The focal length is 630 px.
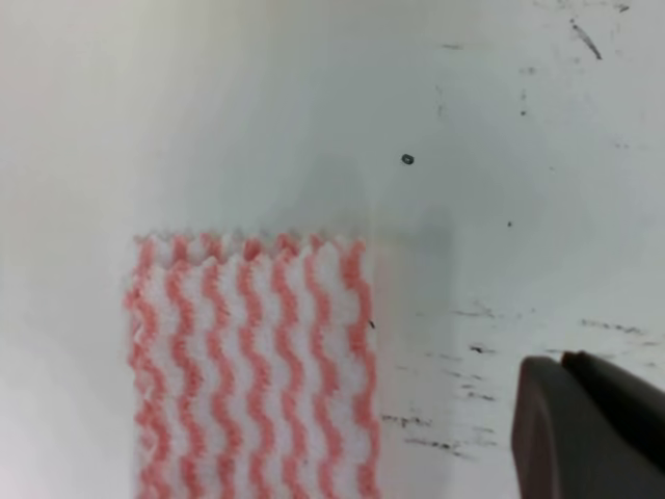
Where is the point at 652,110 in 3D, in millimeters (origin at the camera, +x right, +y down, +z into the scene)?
(91, -43, 174)

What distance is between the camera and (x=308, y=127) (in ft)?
0.690

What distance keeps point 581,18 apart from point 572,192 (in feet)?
0.160

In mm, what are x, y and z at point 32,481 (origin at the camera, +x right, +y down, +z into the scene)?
(-120, 89, 265)

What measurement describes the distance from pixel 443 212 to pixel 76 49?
0.505ft

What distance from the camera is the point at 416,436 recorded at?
202mm

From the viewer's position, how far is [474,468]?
197mm

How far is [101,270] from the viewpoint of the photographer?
0.244 meters

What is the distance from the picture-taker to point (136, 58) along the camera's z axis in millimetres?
233

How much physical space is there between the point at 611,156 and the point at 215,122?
0.128 metres

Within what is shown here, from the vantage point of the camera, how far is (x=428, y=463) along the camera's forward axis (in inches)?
7.93

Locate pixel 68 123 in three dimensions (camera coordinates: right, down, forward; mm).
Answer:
(-98, -56, 246)

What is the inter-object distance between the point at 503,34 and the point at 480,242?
0.061 m

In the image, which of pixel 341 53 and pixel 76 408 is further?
pixel 76 408

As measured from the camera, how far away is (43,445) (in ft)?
0.858

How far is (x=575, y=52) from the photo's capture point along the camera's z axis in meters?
0.180

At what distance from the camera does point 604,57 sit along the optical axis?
0.178m

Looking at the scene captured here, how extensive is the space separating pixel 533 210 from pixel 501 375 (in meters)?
0.050

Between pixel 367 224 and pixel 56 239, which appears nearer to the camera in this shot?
pixel 367 224

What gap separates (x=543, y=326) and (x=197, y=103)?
13.8 centimetres

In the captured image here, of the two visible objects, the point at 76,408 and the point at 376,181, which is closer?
the point at 376,181
